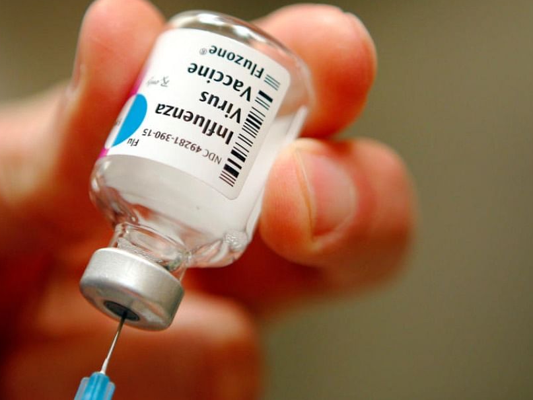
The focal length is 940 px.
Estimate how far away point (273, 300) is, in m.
0.181
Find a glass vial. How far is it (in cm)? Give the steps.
Position in the image: (191, 160)
Edge pixels: (117, 318), (252, 26)
Span in pixels = sqrt((252 - 117)^2 + (318 - 26)^2) = 322 px
Physical span ≈ 4.2 cm
Depth = focal length * physical span / span in pixels = 940 * 4.2 / 322 = 12.3 cm
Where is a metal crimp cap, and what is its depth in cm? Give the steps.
Position in the image: (131, 288)
Edge pixels: (86, 267), (175, 309)
Span in pixels = sqrt((175 - 86)^2 + (309 - 267)^2) = 98 px
Physical span ≈ 1.3 cm
Depth = focal length * physical span / span in pixels = 940 * 1.3 / 98 = 12.5 cm
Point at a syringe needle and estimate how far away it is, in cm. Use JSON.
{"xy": [113, 344], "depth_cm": 12.8}
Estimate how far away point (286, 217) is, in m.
0.132
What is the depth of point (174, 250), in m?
0.128
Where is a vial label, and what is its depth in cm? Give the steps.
Position in the image: (201, 108)
Edge pixels: (101, 154), (285, 69)
Span in pixels = sqrt((285 - 101)^2 + (154 - 69)^2) = 203 px
Physical span ≈ 2.6 cm
Depth = focal length * physical span / span in pixels = 940 * 2.6 / 203 = 12.0 cm
